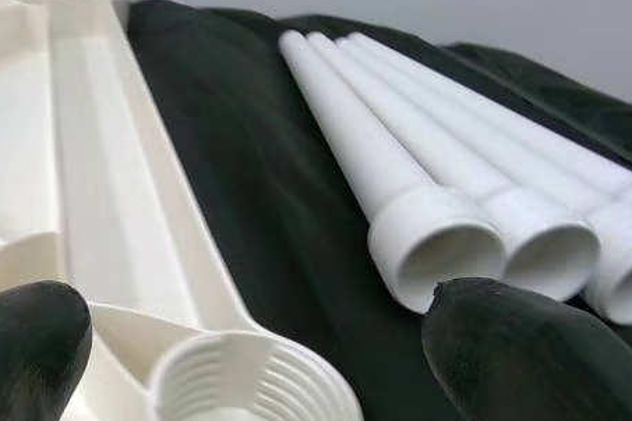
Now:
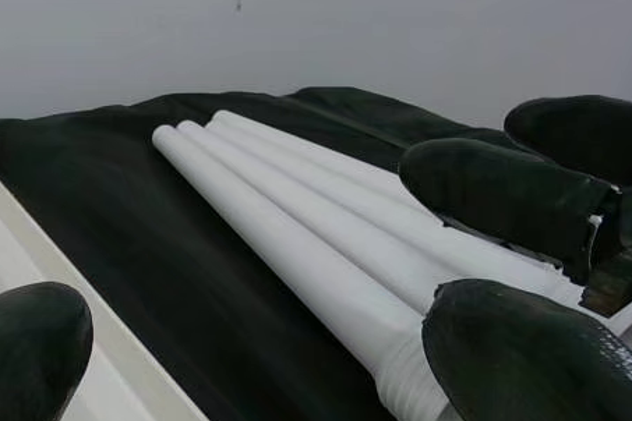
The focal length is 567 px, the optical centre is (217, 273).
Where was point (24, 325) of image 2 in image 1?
on the gripper
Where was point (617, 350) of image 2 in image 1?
on the gripper
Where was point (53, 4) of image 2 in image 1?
out of view
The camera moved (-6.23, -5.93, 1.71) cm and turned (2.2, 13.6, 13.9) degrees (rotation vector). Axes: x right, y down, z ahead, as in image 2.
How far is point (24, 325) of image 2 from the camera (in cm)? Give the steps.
In image 1: it moves with the camera, so can't triangulate
Depth ~ 8.0 cm
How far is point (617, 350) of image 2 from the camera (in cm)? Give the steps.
In image 1: it moves with the camera, so can't triangulate
Depth ~ 6.8 cm
